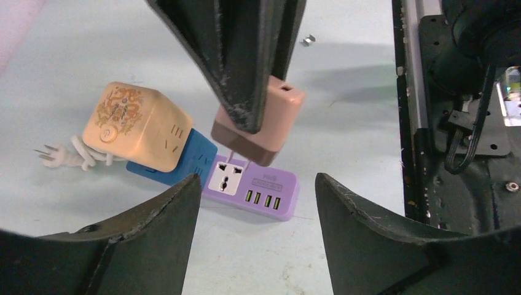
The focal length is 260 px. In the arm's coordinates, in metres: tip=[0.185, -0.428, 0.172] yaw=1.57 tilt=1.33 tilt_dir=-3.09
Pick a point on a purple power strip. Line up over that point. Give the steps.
Purple power strip: at (257, 190)
Spot straight below the gripper: (290, 225)
Offset right in the picture ~ -0.030 m
Offset up in the picture ~ 0.033 m
Picture right, in the arm's axes = (cos(yaw), sin(yaw)) = (cos(1.57), sin(1.57)) = (0.001, 1.000)
Picture up, in the arm's axes = (-sin(yaw), cos(yaw)) = (-1.000, 0.001)
Move = offset right * picture right + offset up * picture up = -0.030 * (0.001, 1.000) + 0.033 * (-1.000, 0.001) = (-0.033, -0.030) m
New position = tip + move = (0.185, -0.428) + (-0.033, -0.030) = (0.152, -0.458) m
Distance to move = sqrt((-0.033)**2 + (-0.030)**2) = 0.045 m
Already lined up (within 0.02 m)? 0.045 >= 0.02, so no
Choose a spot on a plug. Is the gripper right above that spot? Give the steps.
Plug: at (138, 127)
Spot straight below the gripper: (290, 225)
Offset right in the picture ~ -0.092 m
Offset up in the picture ~ 0.049 m
Picture right, in the arm's axes = (cos(yaw), sin(yaw)) = (cos(1.57), sin(1.57)) = (0.001, 1.000)
Picture up, in the arm's axes = (-sin(yaw), cos(yaw)) = (-1.000, 0.001)
Move = offset right * picture right + offset up * picture up = -0.092 * (0.001, 1.000) + 0.049 * (-1.000, 0.001) = (-0.049, -0.092) m
New position = tip + move = (0.185, -0.428) + (-0.049, -0.092) = (0.136, -0.520) m
Distance to move = sqrt((-0.049)**2 + (-0.092)**2) = 0.104 m
Lined up (within 0.02 m)? 0.104 >= 0.02, so no
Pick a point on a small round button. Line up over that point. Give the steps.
Small round button: at (109, 130)
Spot straight below the gripper: (290, 225)
Offset right in the picture ~ -0.114 m
Offset up in the picture ~ 0.048 m
Picture right, in the arm's axes = (cos(yaw), sin(yaw)) = (cos(1.57), sin(1.57)) = (0.001, 1.000)
Picture up, in the arm's axes = (-sin(yaw), cos(yaw)) = (-1.000, 0.001)
Move = offset right * picture right + offset up * picture up = -0.114 * (0.001, 1.000) + 0.048 * (-1.000, 0.001) = (-0.048, -0.114) m
New position = tip + move = (0.185, -0.428) + (-0.048, -0.114) = (0.137, -0.542) m
Distance to move = sqrt((-0.048)**2 + (-0.114)**2) = 0.124 m
Already lined up (within 0.02 m)? 0.124 >= 0.02, so no
